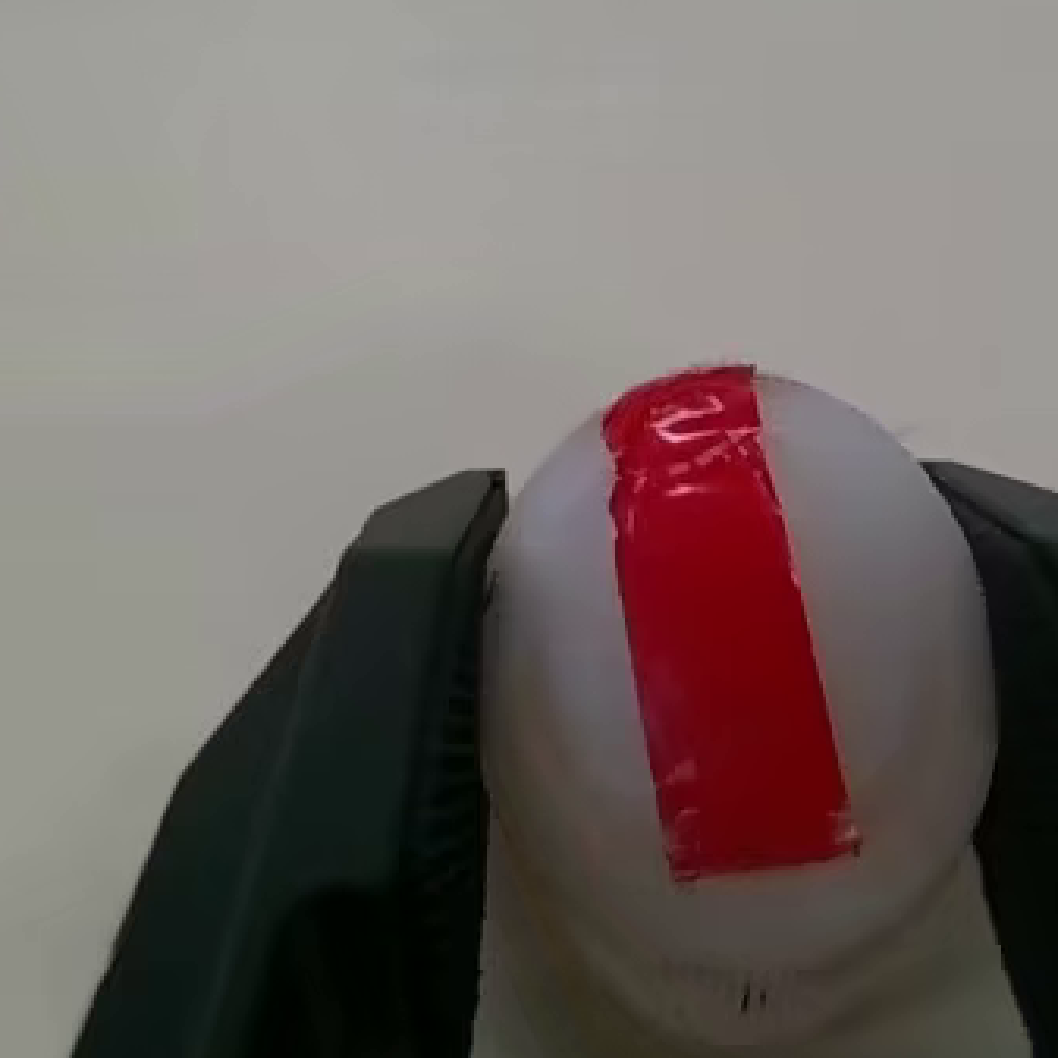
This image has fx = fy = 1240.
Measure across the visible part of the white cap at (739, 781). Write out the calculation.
Real span ≈ 4.3 cm
Opposite edges: (739, 368), (739, 1040)
Span in the image = 1040 - 368 = 672 px
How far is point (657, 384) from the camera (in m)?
0.09
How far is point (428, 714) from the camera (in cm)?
6.4
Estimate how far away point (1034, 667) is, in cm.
7.4
